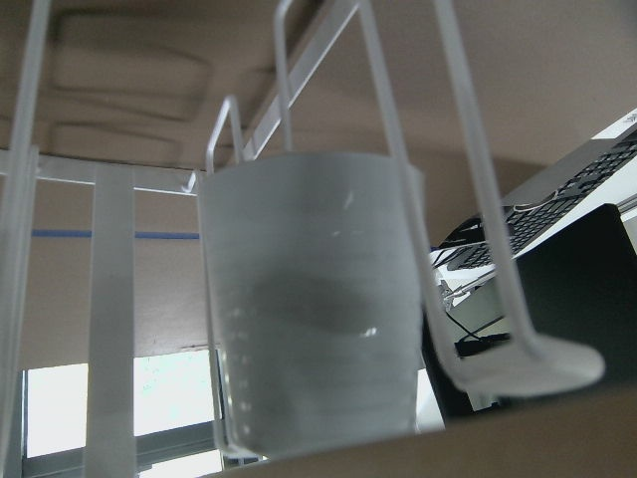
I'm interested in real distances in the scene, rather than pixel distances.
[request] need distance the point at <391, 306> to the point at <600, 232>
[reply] Approx. 36.6 cm
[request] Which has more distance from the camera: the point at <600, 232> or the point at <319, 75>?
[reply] The point at <600, 232>
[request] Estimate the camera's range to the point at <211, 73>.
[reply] Approx. 21.2 cm
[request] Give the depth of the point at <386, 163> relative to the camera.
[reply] Approx. 13.5 cm
